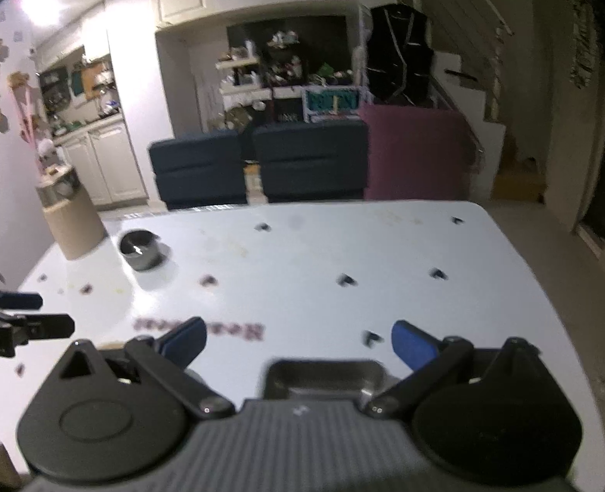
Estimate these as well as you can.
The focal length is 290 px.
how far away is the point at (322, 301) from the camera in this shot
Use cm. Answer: 42.5 centimetres.
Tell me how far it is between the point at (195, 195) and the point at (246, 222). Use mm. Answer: 547 millimetres.
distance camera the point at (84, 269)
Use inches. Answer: 20.8 inches.
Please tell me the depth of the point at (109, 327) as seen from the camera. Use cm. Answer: 39.5 centimetres.
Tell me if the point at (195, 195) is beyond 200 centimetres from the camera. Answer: No.
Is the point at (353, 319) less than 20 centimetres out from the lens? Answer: No.
